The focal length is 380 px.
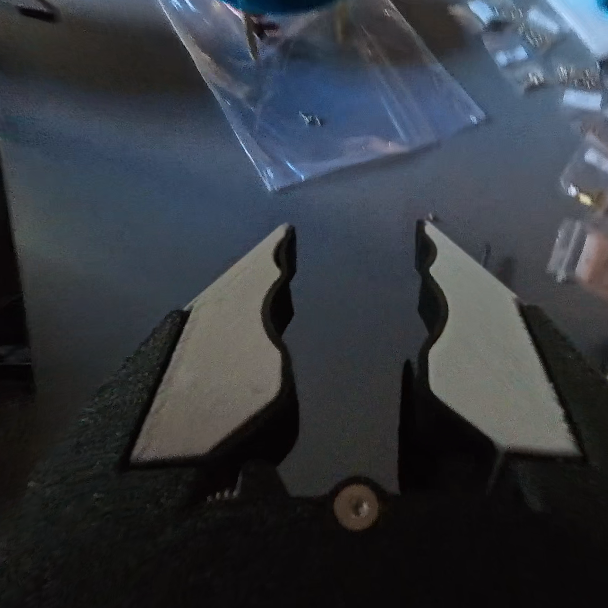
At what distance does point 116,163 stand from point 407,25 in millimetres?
247

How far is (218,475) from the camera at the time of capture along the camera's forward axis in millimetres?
70

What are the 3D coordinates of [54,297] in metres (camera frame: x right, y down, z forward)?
(-0.135, -0.006, 0.236)

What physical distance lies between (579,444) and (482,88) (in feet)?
0.966

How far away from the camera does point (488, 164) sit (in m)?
0.245

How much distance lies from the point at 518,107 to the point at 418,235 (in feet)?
0.698

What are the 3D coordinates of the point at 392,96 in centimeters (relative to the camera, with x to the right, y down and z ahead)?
(6.8, -15.6, 26.4)

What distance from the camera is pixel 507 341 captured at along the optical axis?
3.06 inches

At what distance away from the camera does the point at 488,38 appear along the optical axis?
0.903ft

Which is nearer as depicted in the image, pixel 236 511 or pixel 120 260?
pixel 236 511

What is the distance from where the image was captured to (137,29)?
28.9 cm

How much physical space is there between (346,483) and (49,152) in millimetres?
269

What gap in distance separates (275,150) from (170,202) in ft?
0.247

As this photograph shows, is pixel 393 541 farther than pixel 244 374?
No

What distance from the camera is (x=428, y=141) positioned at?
25.2 centimetres

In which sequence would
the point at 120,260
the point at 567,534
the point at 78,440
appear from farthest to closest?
1. the point at 120,260
2. the point at 78,440
3. the point at 567,534

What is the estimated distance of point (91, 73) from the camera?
0.279 metres

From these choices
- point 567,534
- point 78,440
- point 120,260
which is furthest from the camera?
point 120,260

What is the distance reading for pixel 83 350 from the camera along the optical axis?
8.92 inches

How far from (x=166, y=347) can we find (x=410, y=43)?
0.312 metres

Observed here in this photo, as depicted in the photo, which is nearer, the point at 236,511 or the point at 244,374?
the point at 236,511

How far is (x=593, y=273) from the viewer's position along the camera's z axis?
8.58 inches

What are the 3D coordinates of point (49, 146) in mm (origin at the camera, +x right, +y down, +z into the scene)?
(-160, -103, 264)
